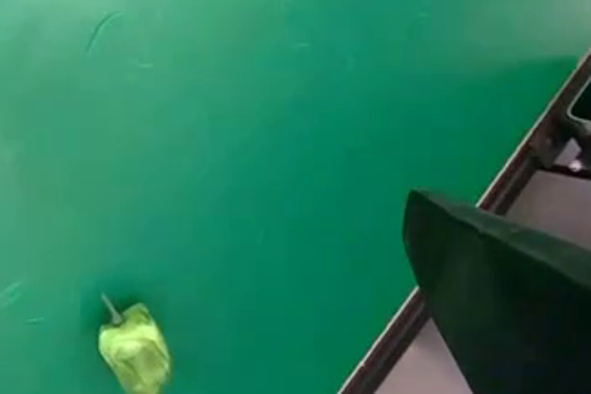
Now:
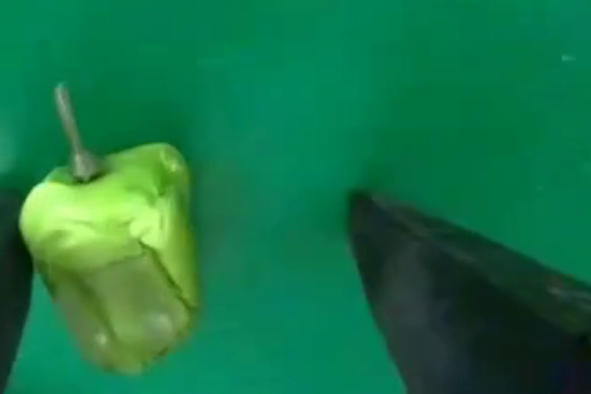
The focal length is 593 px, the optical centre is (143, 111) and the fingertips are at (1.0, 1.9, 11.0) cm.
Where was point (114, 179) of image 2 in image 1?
[129, 321]
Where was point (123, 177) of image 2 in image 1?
[132, 319]
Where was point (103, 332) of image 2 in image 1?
[139, 383]
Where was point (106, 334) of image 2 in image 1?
[140, 384]
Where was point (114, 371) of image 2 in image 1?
out of view
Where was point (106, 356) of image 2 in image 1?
out of view
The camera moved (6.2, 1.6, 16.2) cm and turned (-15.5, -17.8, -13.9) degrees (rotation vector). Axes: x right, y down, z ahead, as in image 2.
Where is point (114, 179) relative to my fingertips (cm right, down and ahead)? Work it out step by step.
In image 1: (129, 321)
Lens distortion: small
Without the rotation = (129, 321) rotated by (15.5, 17.8, 13.9) degrees = (282, 169)
Parallax in x = 282 - 114 = 168 px
Pixels from centre = 282 - 143 = 139 px
Depth = (focal length * move right - pixels from centre * move ahead) / parallax = (593 * 6.2 - 139 * 16.2) / 168 = (3676.6 - 2251.8) / 168 = 1424.8 / 168 = 8.5 cm
Right of the camera = (x - centre x) * depth / focal length = (114 - 143) * 8.5 / 593 = -0.4 cm
Down from the camera = (y - centre y) * depth / focal length = (179 - 111) * 8.5 / 593 = 1.0 cm
Offset = (right, down, depth) - fingertips = (-0.4, 1.0, 8.5) - (1.0, 1.9, 11.0) = (-1.4, -0.9, -2.5) cm
Between the fingers? maybe
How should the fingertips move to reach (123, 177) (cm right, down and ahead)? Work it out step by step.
In image 1: (132, 319)
Lens distortion: small
Without the rotation = (132, 319) rotated by (15.5, 17.8, 13.9) degrees = (286, 169)
Parallax in x = 286 - 123 = 163 px
Pixels from centre = 286 - 143 = 143 px
Depth = (focal length * move right - pixels from centre * move ahead) / parallax = (593 * 6.2 - 143 * 16.2) / 163 = (3676.6 - 2316.6) / 163 = 1360 / 163 = 8.3 cm
Right of the camera = (x - centre x) * depth / focal length = (123 - 143) * 8.3 / 593 = -0.3 cm
Down from the camera = (y - centre y) * depth / focal length = (177 - 111) * 8.3 / 593 = 0.9 cm
Offset = (right, down, depth) - fingertips = (-0.3, 0.9, 8.3) - (1.0, 1.9, 11.0) = (-1.3, -1.0, -2.7) cm
Between the fingers? no
